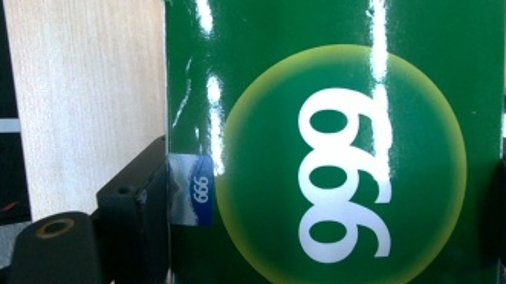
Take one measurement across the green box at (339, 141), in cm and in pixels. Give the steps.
Physical span ≈ 7.6 cm
Endpoints: (168, 141), (500, 141)
Apparent span = 500 - 168 = 332 px
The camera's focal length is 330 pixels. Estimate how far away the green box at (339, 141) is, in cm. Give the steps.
Distance = focal length · physical span / apparent span = 330 · 7.6 / 332 = 7.6 cm
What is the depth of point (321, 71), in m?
0.07
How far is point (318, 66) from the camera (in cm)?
7.2
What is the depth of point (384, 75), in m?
0.07
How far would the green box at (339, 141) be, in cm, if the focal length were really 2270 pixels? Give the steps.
Distance = focal length · physical span / apparent span = 2270 · 7.6 / 332 = 52.0 cm
